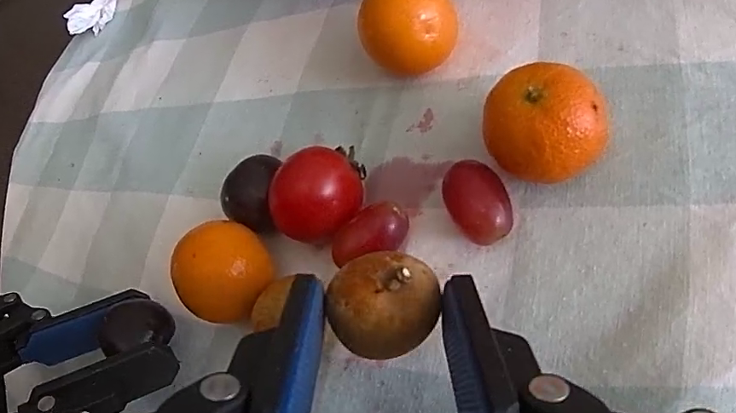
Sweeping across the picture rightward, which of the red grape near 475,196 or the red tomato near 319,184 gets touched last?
The red grape
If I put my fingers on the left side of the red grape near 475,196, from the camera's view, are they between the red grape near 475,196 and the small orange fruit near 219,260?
Yes
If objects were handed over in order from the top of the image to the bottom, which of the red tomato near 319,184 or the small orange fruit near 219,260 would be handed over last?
The small orange fruit
